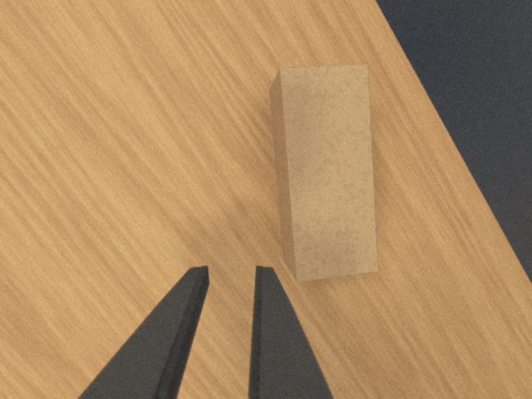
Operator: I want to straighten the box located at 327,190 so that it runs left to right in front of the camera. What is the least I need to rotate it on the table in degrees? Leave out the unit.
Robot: 85
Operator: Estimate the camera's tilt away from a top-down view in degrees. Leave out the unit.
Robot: 9
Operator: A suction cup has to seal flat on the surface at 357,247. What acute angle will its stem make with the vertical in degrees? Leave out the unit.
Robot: 0
